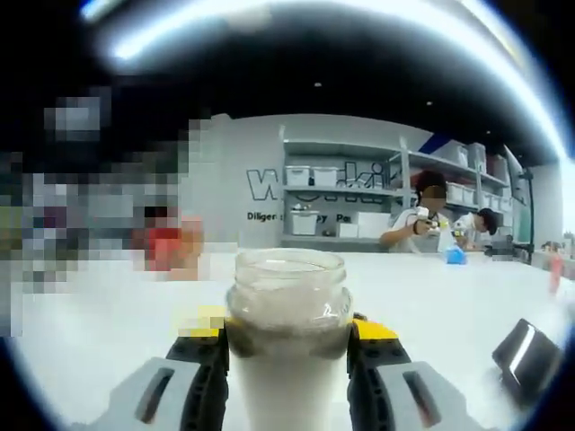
The point at <370, 175> lies at roughly 2.52m from the camera.
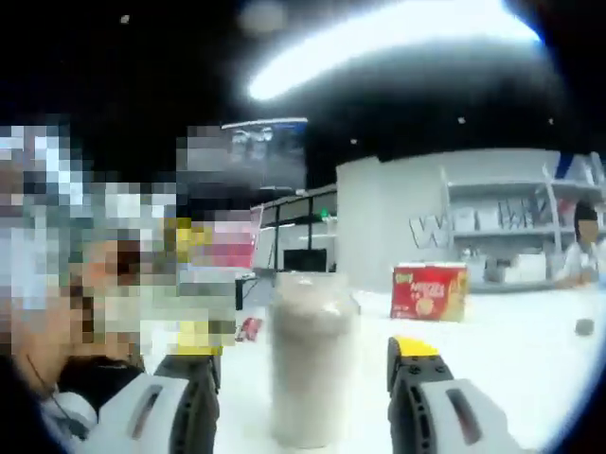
The point at <290, 232> lies at roughly 4.56m from the camera.
